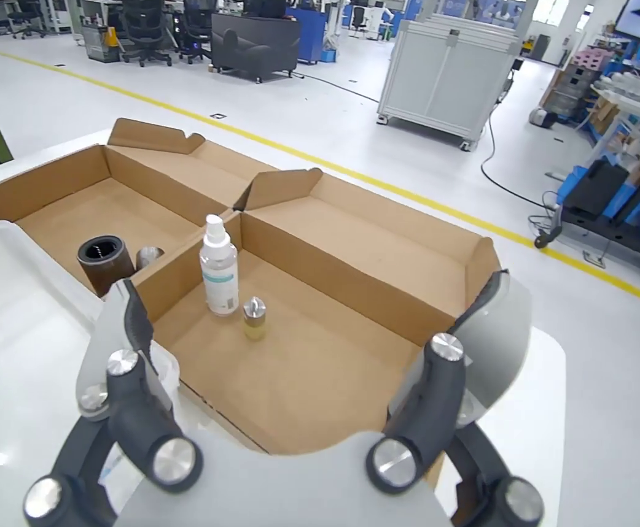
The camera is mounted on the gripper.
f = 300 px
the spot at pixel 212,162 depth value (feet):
2.1
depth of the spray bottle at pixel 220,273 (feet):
1.0
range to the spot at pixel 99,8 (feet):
10.0
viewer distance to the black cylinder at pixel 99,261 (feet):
1.0
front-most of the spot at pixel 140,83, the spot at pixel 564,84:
spot at pixel 140,83
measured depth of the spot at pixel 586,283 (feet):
4.8
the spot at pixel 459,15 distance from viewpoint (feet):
7.1
